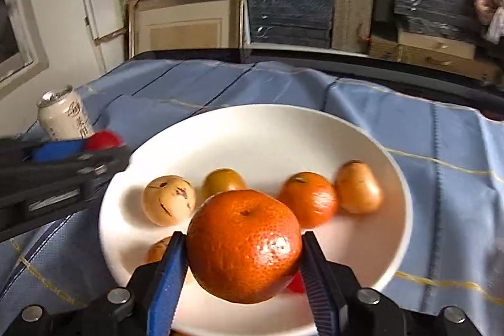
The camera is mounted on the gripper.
(1) Looking at the smooth orange fruit at column 242, row 241, how wide is it, in centimeters?
Solution: 4.3
(2) Let me know the depth of the white plate. Answer in centimeters.
Solution: 32.3
(3) Is it the smooth orange fruit at column 242, row 241 or the red cherry tomato at column 102, row 140 that's farther from the camera?
Solution: red cherry tomato
